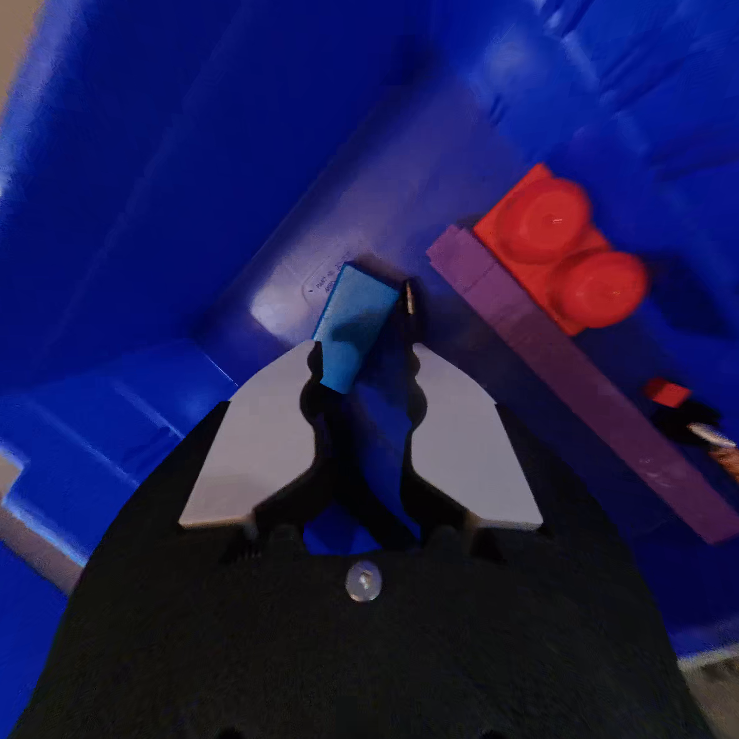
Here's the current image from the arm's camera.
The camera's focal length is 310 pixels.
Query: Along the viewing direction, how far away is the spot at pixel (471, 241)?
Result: 12.5 centimetres
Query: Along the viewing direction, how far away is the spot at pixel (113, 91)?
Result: 6.3 centimetres
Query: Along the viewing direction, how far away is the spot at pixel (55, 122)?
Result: 6.0 centimetres
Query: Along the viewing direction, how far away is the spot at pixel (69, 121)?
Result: 6.2 centimetres
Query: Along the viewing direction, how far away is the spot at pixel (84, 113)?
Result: 6.3 centimetres
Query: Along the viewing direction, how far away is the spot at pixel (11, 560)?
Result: 27.9 centimetres
